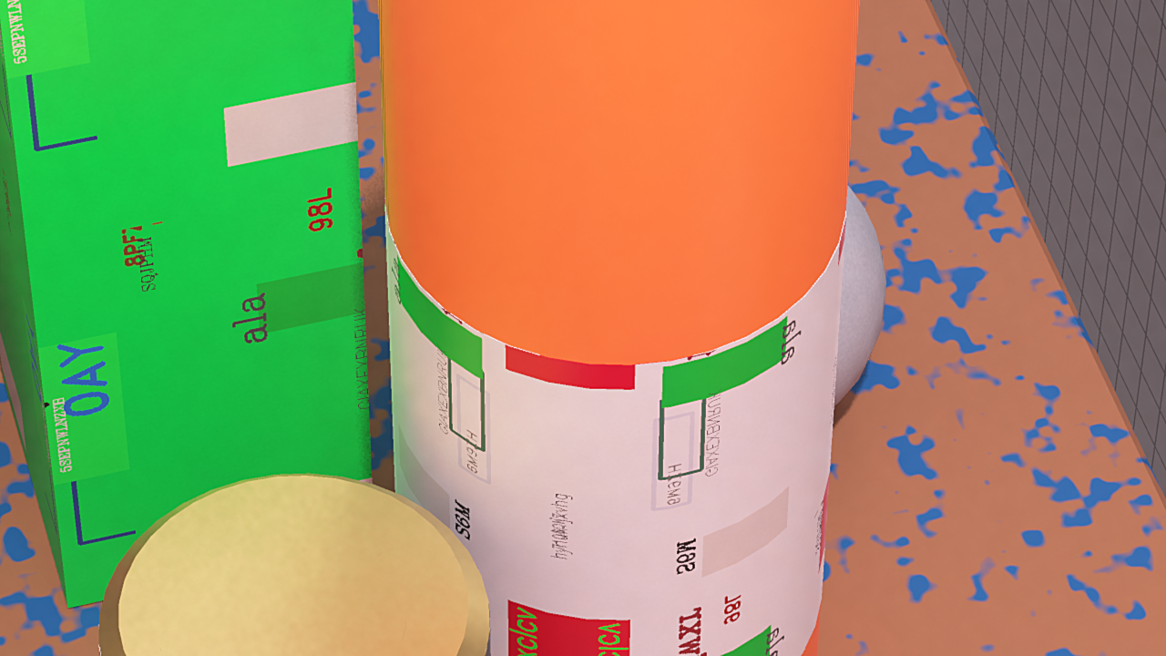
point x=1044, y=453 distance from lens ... 109.4 cm
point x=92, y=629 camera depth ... 105.8 cm
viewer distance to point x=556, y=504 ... 93.4 cm
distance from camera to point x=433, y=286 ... 91.1 cm
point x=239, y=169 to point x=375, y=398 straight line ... 13.6 cm
